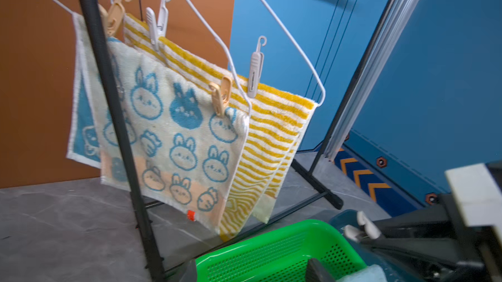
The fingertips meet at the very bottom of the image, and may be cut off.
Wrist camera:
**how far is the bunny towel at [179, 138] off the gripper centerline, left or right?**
left: 4.7in

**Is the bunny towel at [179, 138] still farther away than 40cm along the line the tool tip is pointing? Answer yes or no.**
no

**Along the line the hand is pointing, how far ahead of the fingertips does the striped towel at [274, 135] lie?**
9.3in

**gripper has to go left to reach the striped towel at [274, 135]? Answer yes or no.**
no

